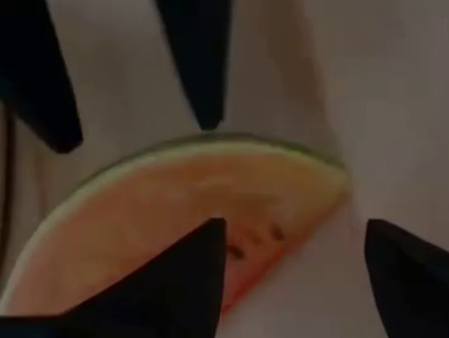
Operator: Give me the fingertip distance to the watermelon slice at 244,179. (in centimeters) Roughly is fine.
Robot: Approx. 3 centimeters
